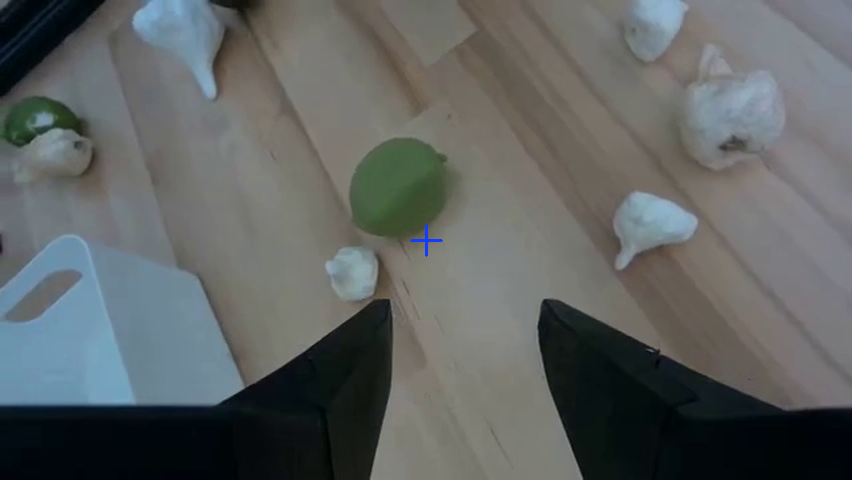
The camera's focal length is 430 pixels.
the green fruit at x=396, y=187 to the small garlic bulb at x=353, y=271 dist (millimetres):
55
